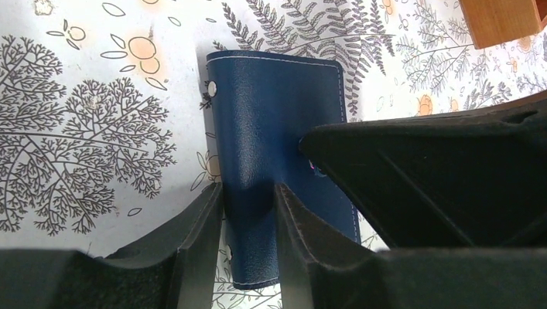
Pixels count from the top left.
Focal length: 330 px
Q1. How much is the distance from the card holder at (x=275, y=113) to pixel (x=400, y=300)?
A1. It's about 12.6 cm.

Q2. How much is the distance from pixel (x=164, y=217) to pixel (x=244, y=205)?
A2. It's about 3.4 cm.

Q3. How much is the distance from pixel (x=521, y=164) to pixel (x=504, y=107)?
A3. It's about 2.4 cm.

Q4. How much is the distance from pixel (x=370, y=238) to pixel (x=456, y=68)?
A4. It's about 18.0 cm.

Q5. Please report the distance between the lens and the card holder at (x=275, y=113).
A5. About 15.4 cm from the camera.

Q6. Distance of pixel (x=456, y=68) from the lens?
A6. Estimated at 29.4 cm.

